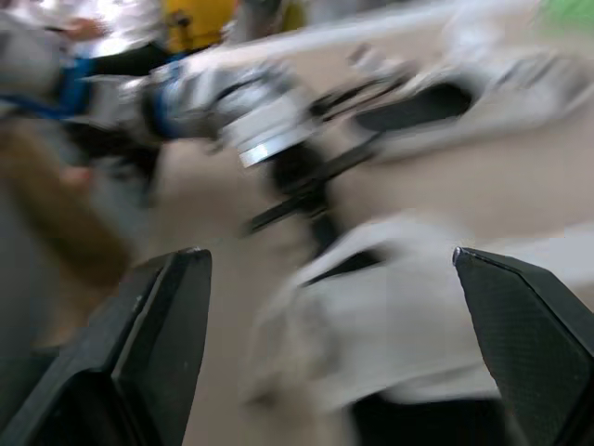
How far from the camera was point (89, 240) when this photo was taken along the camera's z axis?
921mm

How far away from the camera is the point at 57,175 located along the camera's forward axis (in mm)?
894

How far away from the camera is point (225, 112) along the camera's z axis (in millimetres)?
322

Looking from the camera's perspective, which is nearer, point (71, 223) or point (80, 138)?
point (80, 138)

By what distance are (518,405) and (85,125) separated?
1.353ft

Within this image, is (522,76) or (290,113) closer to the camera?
(290,113)

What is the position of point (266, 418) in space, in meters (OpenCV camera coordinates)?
(-0.018, 0.115, 0.217)

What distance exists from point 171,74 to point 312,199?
0.20 meters

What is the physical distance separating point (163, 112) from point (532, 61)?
0.38m

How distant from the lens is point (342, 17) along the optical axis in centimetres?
88.4

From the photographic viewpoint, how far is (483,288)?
0.298ft

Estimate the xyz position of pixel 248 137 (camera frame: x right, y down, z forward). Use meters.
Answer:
(-0.033, -0.058, 0.244)

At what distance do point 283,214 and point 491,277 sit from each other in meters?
0.22

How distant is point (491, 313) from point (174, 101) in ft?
1.11

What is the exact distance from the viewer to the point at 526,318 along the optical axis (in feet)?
0.23

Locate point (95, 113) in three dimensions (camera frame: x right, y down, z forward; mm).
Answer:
(-201, -112, 362)

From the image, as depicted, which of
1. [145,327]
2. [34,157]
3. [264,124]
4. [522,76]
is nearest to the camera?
[145,327]

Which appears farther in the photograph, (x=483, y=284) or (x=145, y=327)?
(x=483, y=284)

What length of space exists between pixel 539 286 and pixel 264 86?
26.6cm

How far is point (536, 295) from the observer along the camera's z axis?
7.0 centimetres

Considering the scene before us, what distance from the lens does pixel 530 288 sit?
72mm

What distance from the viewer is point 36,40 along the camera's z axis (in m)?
0.32

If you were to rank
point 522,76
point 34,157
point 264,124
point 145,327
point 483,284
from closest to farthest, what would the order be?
1. point 145,327
2. point 483,284
3. point 264,124
4. point 522,76
5. point 34,157
